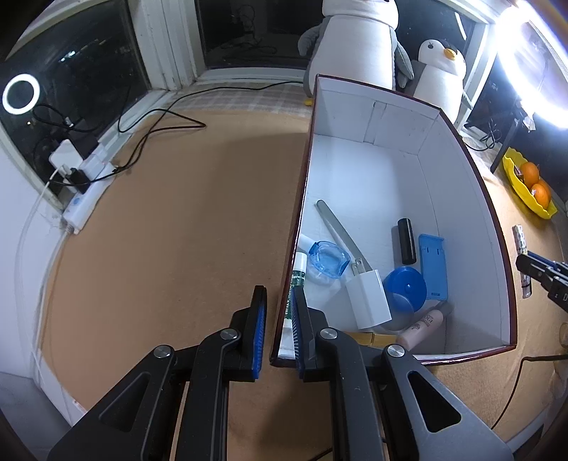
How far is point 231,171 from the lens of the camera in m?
0.275

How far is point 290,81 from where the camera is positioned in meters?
0.414

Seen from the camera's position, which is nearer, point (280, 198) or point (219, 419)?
point (219, 419)

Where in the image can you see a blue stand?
[432,266]

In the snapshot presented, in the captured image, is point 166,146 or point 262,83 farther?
point 262,83

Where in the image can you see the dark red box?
[495, 227]

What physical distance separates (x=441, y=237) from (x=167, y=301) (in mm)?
329

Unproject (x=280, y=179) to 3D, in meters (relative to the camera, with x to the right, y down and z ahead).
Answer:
(0.000, -0.070, 0.267)

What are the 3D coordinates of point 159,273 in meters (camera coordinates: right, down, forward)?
(-0.132, 0.042, 0.210)

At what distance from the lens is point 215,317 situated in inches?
7.52

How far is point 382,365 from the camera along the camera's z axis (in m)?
0.062

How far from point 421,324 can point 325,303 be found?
99 millimetres

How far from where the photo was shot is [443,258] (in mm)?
207

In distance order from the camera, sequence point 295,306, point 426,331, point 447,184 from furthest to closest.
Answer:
point 447,184 → point 426,331 → point 295,306

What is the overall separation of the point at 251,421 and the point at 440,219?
1.028 feet

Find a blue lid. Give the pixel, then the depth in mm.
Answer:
[408, 287], 187 mm

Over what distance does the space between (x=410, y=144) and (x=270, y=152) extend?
22.5 cm

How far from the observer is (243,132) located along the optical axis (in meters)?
0.316

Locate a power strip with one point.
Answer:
[86, 204]

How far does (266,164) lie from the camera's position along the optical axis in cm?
28.0

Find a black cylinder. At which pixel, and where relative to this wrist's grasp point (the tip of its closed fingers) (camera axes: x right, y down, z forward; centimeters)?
[407, 239], offset (14.0, -3.1, 8.1)

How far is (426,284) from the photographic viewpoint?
0.195 meters

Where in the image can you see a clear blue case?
[328, 256]
